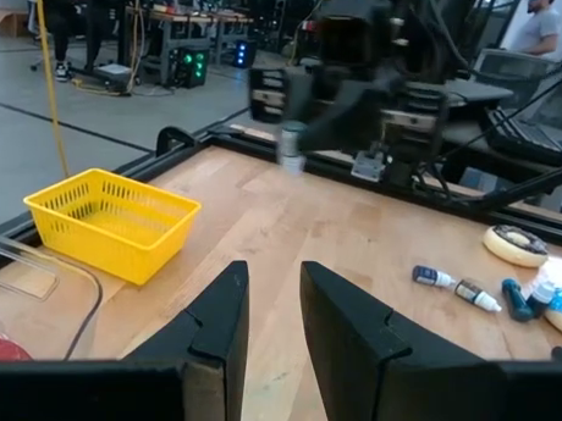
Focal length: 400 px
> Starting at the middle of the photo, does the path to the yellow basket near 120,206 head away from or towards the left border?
Towards.
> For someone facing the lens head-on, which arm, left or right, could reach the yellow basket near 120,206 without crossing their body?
Right.
